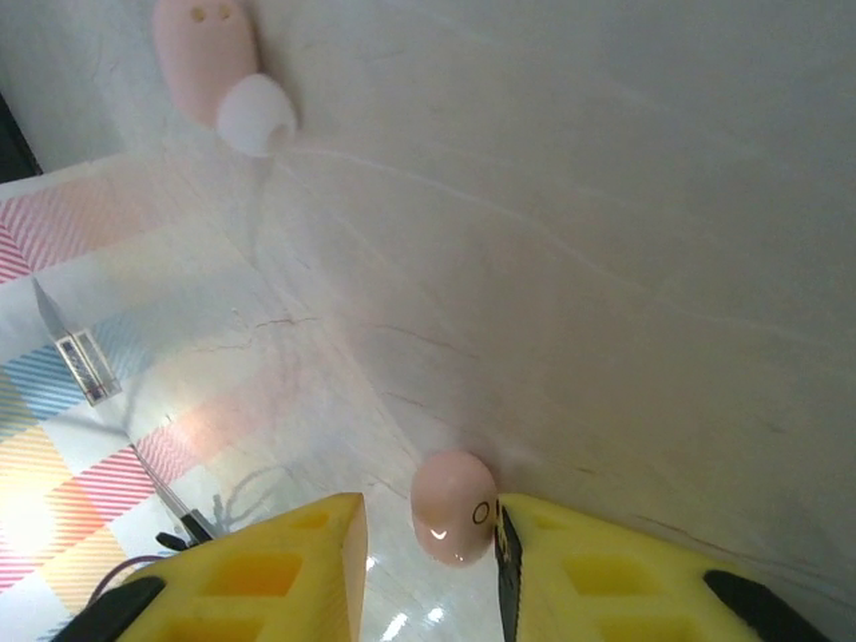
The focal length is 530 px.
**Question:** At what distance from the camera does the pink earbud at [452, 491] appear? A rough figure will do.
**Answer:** 91 mm

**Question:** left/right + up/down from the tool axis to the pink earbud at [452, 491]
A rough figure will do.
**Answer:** 4 mm right; 6 mm up

